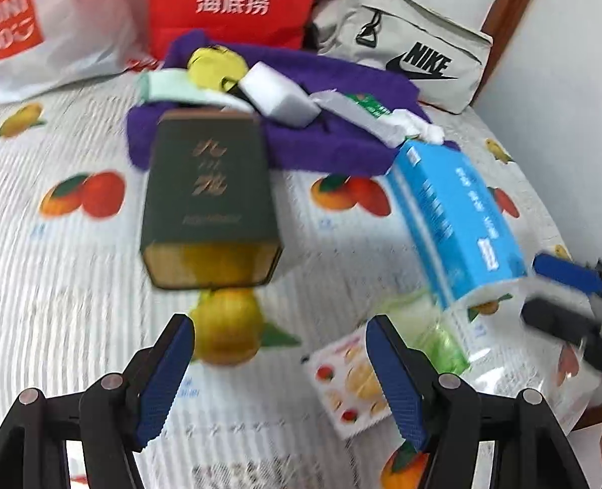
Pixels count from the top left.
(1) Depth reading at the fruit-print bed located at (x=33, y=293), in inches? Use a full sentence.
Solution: Measured from the camera, the fruit-print bed located at (x=33, y=293) is 6.2 inches away.
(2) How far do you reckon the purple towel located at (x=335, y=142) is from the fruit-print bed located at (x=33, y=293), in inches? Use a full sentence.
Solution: The segment joining the purple towel located at (x=335, y=142) and the fruit-print bed located at (x=33, y=293) has a length of 11.1 inches.
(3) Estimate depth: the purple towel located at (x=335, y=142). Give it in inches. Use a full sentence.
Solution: In camera coordinates, the purple towel located at (x=335, y=142) has a depth of 10.6 inches.
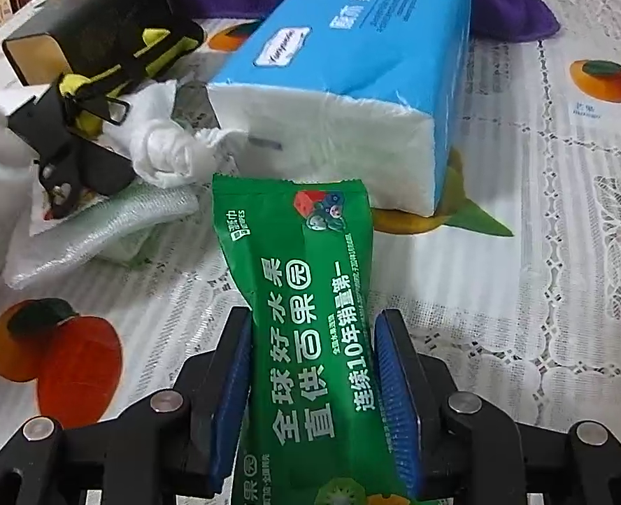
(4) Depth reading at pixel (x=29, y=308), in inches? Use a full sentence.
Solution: Measured from the camera, pixel (x=29, y=308) is 6.7 inches away.
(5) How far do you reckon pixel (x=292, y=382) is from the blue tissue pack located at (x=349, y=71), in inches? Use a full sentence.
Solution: The segment joining pixel (x=292, y=382) and the blue tissue pack located at (x=349, y=71) has a length of 4.1 inches.
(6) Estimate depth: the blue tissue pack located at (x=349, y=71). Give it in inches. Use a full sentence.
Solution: In camera coordinates, the blue tissue pack located at (x=349, y=71) has a depth of 5.5 inches.
